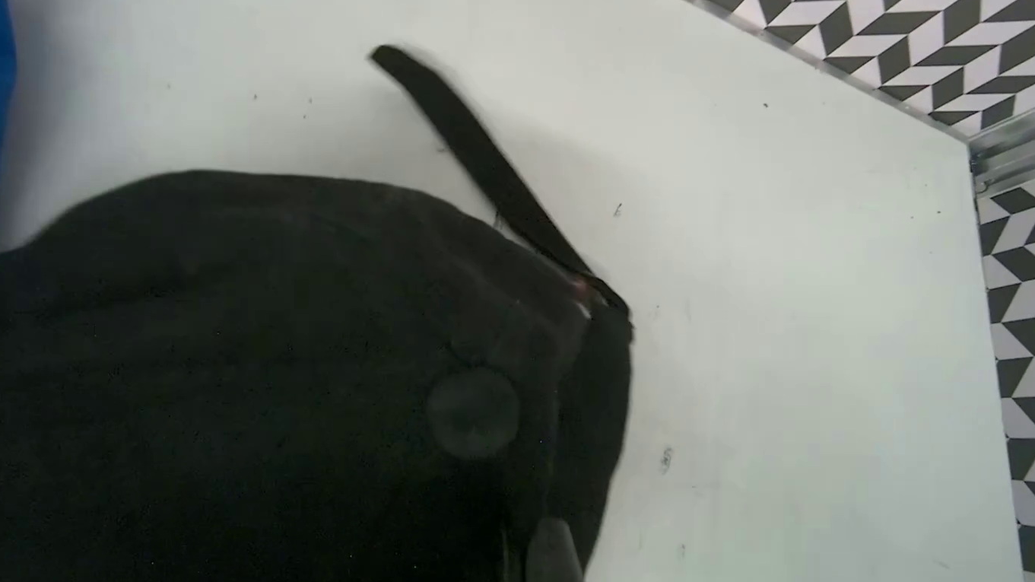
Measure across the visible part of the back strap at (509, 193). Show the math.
Actual size ≈ 13.0 cm
Edge pixels: (389, 45), (575, 275)
Size in pixels = √((575 - 389)² + (275 - 45)²) = 296 px
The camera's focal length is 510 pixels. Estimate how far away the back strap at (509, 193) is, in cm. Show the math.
Distance = focal length · actual size / size in pixels = 510 · 13.0 / 296 = 22.4 cm
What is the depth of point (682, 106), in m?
0.291
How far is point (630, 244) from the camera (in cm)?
25.0
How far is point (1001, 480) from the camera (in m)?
0.298
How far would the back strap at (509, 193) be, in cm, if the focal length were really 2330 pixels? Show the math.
Distance = focal length · actual size / size in pixels = 2330 · 13.0 / 296 = 102.3 cm
